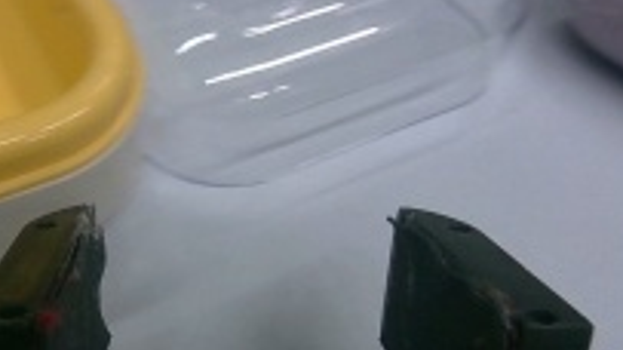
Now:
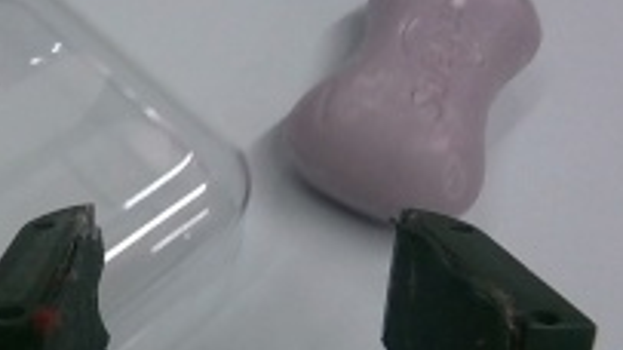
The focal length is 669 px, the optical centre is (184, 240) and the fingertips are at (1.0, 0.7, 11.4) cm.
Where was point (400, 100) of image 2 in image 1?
out of view
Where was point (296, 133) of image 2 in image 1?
out of view
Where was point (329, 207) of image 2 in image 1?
[600, 69]
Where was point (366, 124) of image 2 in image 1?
out of view
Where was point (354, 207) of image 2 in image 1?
out of view
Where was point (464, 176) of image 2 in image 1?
out of view
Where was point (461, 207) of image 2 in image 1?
out of view
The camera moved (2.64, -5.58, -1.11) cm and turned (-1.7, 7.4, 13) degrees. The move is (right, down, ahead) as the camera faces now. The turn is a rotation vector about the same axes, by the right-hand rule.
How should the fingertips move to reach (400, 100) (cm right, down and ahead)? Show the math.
In image 1: out of view, so can't triangulate
Depth by eye ~ 16.0 cm
Right of the camera = (x - centre x) * depth / focal length = (400 - 184) * 16.0 / 669 = 5.2 cm
Down from the camera = (y - centre y) * depth / focal length = (100 - 240) * 16.0 / 669 = -3.3 cm
From the fingertips = (right, down, depth) - fingertips = (5.2, -3.3, 16.0) - (1.0, 0.7, 11.4) = (4.2, -4.0, 4.6) cm
Would the fingertips close on that exact spot? no
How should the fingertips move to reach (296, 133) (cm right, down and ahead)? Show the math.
In image 1: out of view, so can't triangulate
Depth by eye ~ 16.9 cm
Right of the camera = (x - centre x) * depth / focal length = (296 - 184) * 16.9 / 669 = 2.8 cm
Down from the camera = (y - centre y) * depth / focal length = (133 - 240) * 16.9 / 669 = -2.7 cm
From the fingertips = (right, down, depth) - fingertips = (2.8, -2.7, 16.9) - (1.0, 0.7, 11.4) = (1.8, -3.4, 5.5) cm
Would the fingertips close on that exact spot? no
